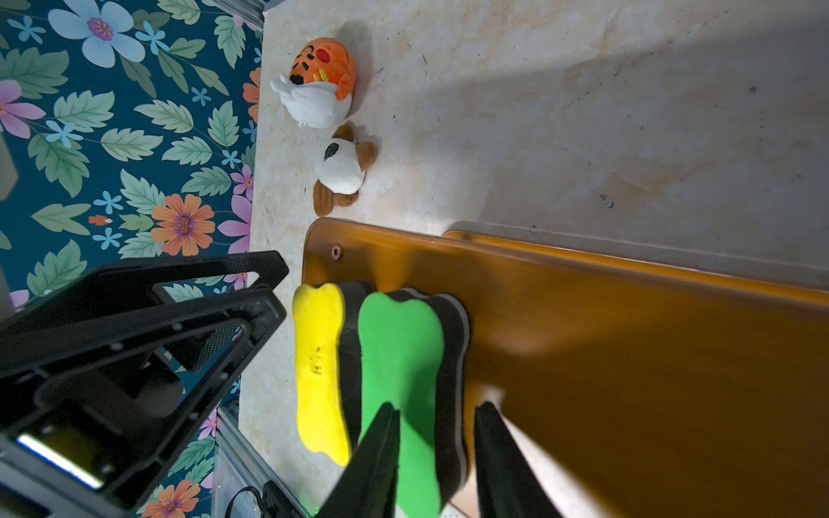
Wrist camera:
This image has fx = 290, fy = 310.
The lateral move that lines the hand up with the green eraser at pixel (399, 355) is 0.01 meters to the left.
